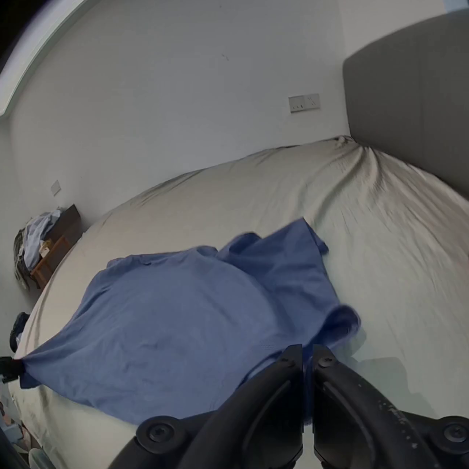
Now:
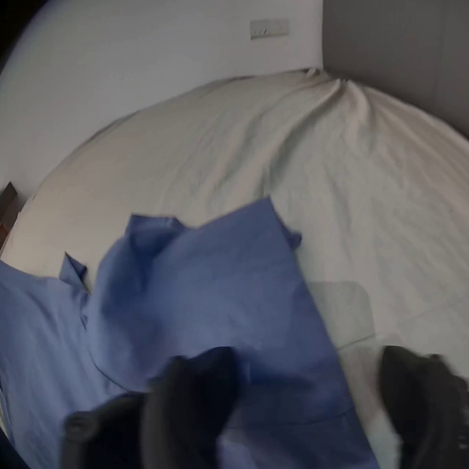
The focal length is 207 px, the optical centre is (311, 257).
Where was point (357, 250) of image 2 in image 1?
[357, 253]
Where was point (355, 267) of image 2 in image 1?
[356, 259]
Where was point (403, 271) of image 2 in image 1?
[378, 260]
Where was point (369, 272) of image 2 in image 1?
[362, 261]
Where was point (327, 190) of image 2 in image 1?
[346, 230]
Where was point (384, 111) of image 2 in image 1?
[389, 176]
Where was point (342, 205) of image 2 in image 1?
[352, 236]
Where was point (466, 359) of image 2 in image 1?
[408, 294]
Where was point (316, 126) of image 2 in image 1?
[343, 193]
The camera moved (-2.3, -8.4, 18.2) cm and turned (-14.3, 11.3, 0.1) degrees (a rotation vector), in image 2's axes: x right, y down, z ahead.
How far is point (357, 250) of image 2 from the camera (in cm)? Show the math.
Same point in image 1: (357, 253)
Lens distortion: small
Corrected for the turn = (357, 253) rotated by (14.3, -11.3, -0.1) degrees = (316, 200)
Disparity in y = 200 - 250 = -50 px
Pixels from centre = 200 - 257 = -57 px
Depth = (focal length * move down - pixels from centre * move ahead) / disparity = (207 * (-8.4) - (-57) * 18.2) / (-50) = (-1738.8 - (-1037.4)) / (-50) = -701.4 / (-50) = 14.0 cm
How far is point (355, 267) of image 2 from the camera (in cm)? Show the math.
Same point in image 1: (356, 259)
Lens distortion: small
Corrected for the turn = (356, 259) rotated by (14.3, -11.3, -0.1) degrees = (315, 207)
Disparity in y = 207 - 267 = -60 px
Pixels from centre = 207 - 257 = -50 px
Depth = (focal length * move down - pixels from centre * move ahead) / disparity = (207 * (-8.4) - (-50) * 18.2) / (-60) = (-1738.8 - (-910)) / (-60) = -828.8 / (-60) = 13.8 cm
